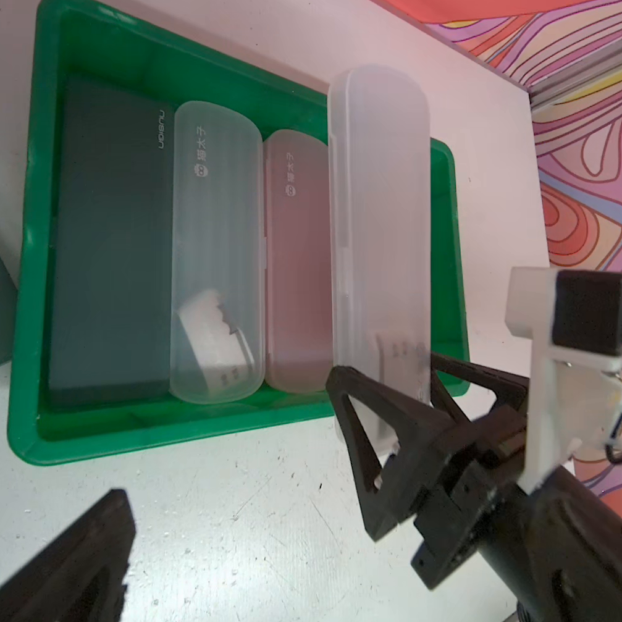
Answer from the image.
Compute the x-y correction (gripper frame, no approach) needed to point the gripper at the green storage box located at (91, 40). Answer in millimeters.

Left 149 mm; up 96 mm

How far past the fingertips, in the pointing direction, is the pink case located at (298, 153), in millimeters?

Roughly 319 mm

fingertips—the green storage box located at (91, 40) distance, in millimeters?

Roughly 292 mm

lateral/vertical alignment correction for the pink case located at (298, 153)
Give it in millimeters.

Left 29 mm; up 14 mm

